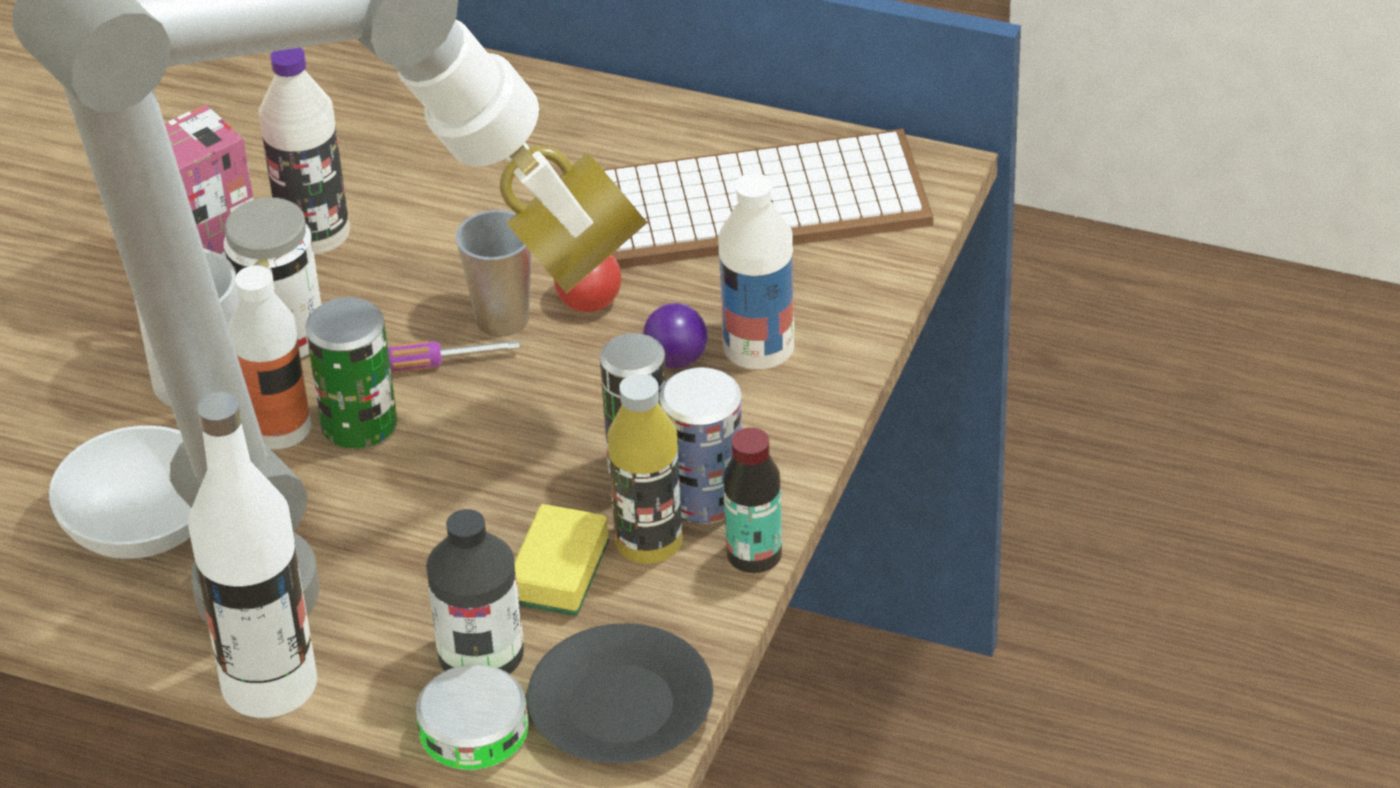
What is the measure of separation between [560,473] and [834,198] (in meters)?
0.414

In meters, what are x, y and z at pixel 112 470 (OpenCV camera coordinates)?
(-0.495, 0.064, 2.773)

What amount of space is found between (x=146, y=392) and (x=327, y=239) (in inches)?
9.21

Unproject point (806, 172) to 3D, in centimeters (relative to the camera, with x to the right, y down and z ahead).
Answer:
(9.8, -20.4, 303.4)

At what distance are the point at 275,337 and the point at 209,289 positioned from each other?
303mm

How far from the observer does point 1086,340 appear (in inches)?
154.27

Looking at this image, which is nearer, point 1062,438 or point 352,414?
point 352,414

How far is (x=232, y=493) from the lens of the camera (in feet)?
8.024

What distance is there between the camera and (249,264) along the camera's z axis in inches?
110.64

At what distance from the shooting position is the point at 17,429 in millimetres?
2841

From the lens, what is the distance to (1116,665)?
3.539 m

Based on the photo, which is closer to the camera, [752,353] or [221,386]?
[221,386]

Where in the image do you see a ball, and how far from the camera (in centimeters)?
[678, 333], 282.8 centimeters

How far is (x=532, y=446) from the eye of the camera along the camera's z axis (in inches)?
110.34

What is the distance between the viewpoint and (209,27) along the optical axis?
2299mm

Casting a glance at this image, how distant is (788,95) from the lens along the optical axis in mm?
3130

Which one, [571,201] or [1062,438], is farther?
[1062,438]

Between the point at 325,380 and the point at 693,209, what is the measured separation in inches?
16.63
